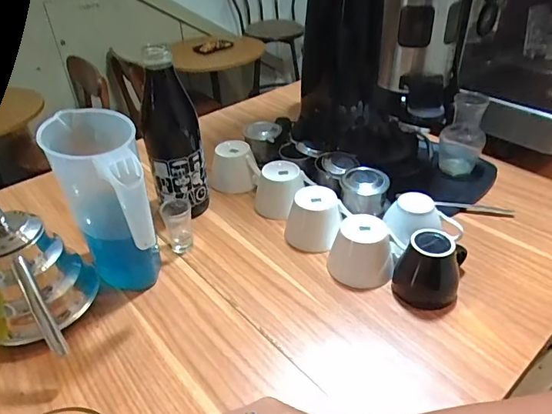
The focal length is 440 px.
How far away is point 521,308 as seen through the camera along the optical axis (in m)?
0.54

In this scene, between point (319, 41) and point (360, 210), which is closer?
point (360, 210)

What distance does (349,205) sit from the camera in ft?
2.22

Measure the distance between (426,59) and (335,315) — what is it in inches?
17.21

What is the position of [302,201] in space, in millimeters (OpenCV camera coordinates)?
(39, -8, 641)

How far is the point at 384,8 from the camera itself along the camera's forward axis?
0.68 meters

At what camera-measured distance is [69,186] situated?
514mm

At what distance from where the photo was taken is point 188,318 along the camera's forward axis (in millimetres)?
548

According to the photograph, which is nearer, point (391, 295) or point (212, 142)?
point (391, 295)

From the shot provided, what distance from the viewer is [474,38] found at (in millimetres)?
869

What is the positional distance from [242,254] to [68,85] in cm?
245.2

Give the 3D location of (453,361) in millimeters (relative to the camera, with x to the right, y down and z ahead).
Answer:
(194, 168, 480)

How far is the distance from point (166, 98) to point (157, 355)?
35.7 cm

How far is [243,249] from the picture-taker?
2.136 feet

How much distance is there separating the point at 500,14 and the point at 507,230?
449 mm

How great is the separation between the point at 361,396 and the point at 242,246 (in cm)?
27.8

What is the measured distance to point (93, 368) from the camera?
0.49 metres

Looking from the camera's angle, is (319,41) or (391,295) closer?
(391,295)

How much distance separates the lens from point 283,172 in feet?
2.35

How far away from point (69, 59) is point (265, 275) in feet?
8.03

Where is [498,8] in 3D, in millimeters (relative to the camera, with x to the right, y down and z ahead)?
(418, -374, 825)

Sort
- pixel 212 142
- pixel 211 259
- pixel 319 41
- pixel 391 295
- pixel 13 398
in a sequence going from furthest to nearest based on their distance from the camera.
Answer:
pixel 212 142 > pixel 319 41 > pixel 211 259 > pixel 391 295 > pixel 13 398

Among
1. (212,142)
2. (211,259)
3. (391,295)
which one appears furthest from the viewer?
(212,142)
